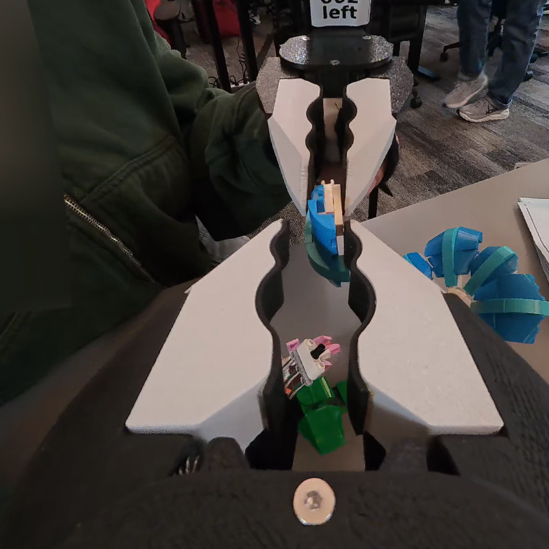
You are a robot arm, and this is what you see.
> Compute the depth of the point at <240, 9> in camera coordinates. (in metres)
Looks like 1.796 metres.
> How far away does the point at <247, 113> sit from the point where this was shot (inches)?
The depth is 13.2 inches.
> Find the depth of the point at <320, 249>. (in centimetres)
Roughly 13.5 centimetres.
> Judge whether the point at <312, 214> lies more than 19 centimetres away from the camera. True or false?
false
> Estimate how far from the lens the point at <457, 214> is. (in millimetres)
About 405 millimetres from the camera.
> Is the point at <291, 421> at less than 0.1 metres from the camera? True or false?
false
